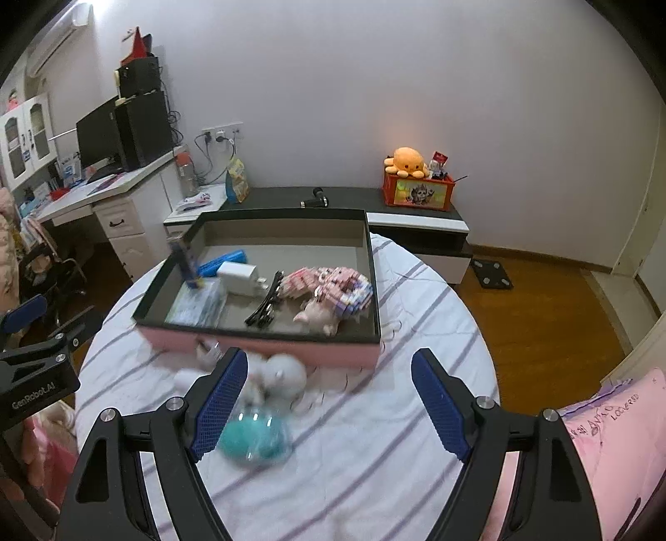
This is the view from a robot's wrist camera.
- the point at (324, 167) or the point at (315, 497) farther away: the point at (324, 167)
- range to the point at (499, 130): 96.4 cm
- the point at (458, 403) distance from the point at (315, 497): 17.6 cm
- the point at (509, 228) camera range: 138.0 cm
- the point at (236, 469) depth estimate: 17.8 cm
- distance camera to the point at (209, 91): 92.6 cm
